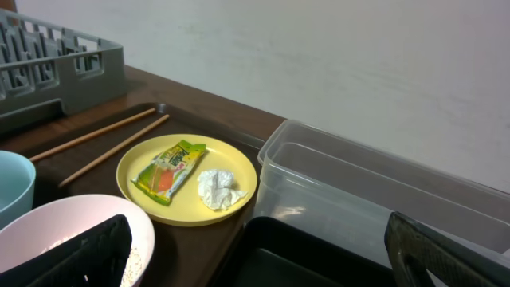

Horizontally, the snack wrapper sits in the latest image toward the left.
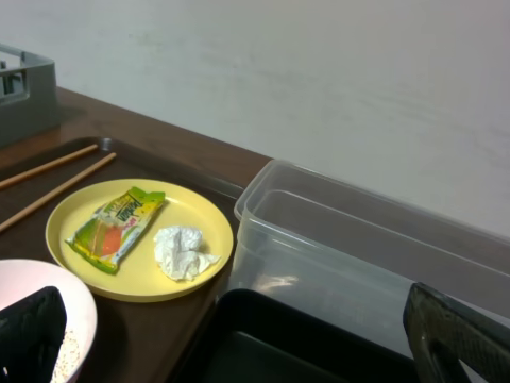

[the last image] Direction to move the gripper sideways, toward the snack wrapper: left.
